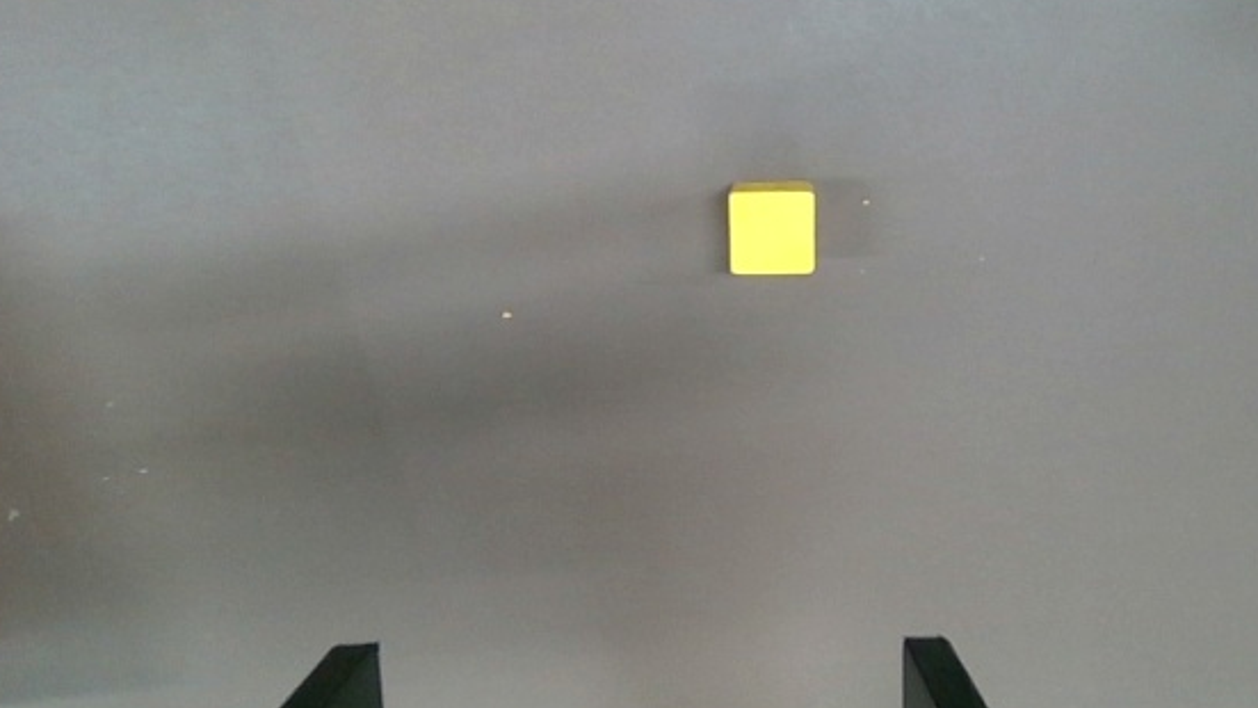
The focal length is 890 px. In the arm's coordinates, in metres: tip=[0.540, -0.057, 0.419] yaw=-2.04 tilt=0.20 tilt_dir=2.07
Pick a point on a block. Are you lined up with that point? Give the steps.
Block: pixel (770, 227)
Spot straight below the gripper: (749, 259)
Gap right in the picture ≈ 0.013 m
Gap up in the picture ≈ 0.019 m
Picture right, in the arm's axes = (cos(yaw), sin(yaw)) = (cos(-2.04), sin(-2.04)) = (-0.452, -0.892)
Picture up, in the arm's axes = (-sin(yaw), cos(yaw)) = (0.892, -0.452)
Move = gap right * picture right + gap up * picture up = 0.013 * (-0.452, -0.892) + 0.019 * (0.892, -0.452) = (0.011, -0.020) m
Goal = tip + move = (0.540, -0.057) + (0.011, -0.020) = (0.551, -0.077) m
Distance to move = sqrt(0.011^2 + (-0.020)^2) = 0.023 m
Lined up (within 0.02 m)? 0.023 >= 0.02, so no
